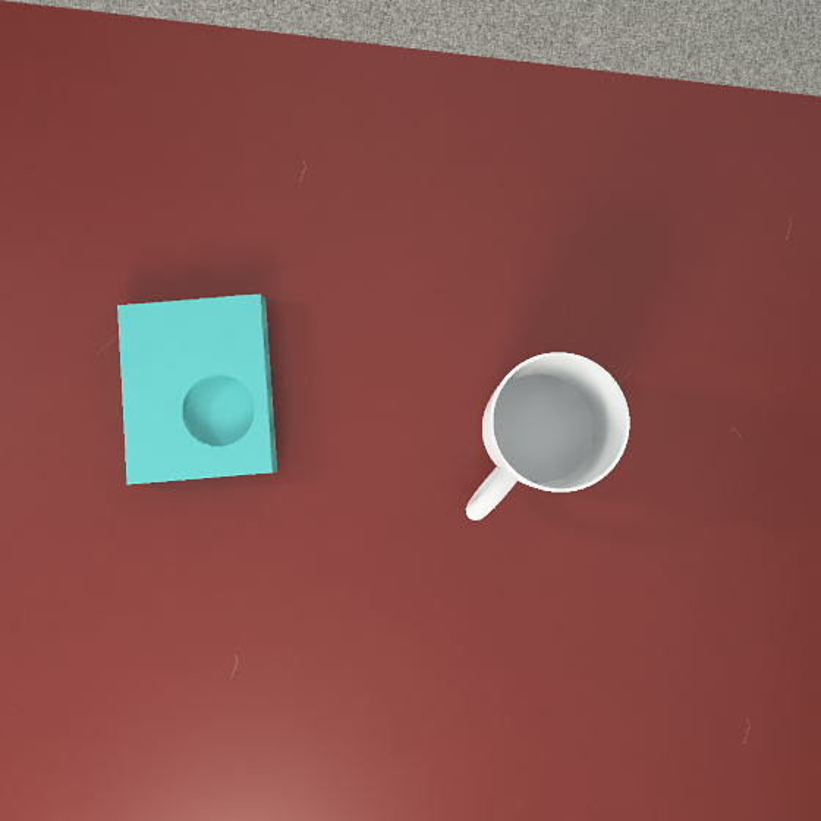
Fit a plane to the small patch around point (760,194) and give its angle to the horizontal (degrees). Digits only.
0
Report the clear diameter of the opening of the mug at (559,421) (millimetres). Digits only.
69
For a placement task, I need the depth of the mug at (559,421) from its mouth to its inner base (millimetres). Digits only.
59
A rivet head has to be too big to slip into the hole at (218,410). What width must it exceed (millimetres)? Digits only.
43
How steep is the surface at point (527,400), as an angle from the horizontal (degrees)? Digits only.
0
